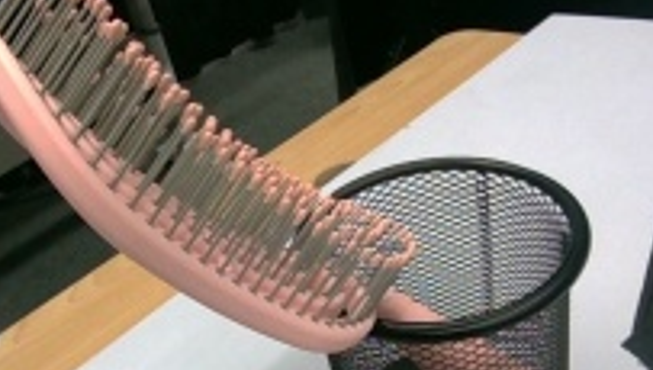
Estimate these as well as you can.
What's the distance from my viewpoint to the surface at (x=323, y=56), in cm?
The surface at (x=323, y=56) sits 230cm from the camera.
how far between the surface at (x=130, y=252) and the surface at (x=390, y=201)
Use cm.
distance from the surface at (x=130, y=252) to the surface at (x=390, y=201) is roughly 14cm
How far is it from the surface at (x=323, y=56) over to the surface at (x=599, y=168), in cm?
In the real scene, the surface at (x=323, y=56) and the surface at (x=599, y=168) are separated by 194cm, point to point.
Say the depth of the surface at (x=130, y=252). Use cm.
The depth of the surface at (x=130, y=252) is 12cm.
I'm trying to tell which is farther from the camera, the surface at (x=390, y=201) or the surface at (x=249, y=43).
For the surface at (x=390, y=201) versus the surface at (x=249, y=43), the deeper object is the surface at (x=249, y=43).
